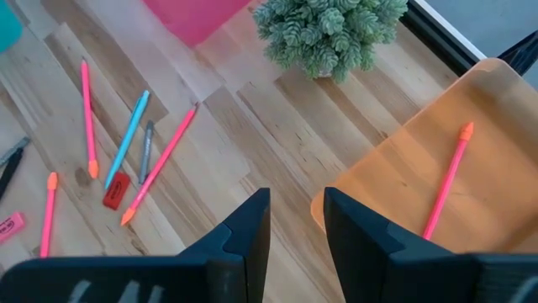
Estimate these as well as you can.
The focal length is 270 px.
Looking at the orange bin seen at x=395, y=160, you'd find the gripper off to the left in this shot.
Horizontally, the gripper falls on this side of the teal pen seen at x=128, y=140 in the photo: right
Moving the teal pen seen at x=128, y=140 over to the pink pencil seen at x=446, y=189 requires a horizontal shift in the frame to the right.
Toward the pink pencil seen at x=446, y=189, the teal pen seen at x=128, y=140 must move in the image in this vertical direction: down.
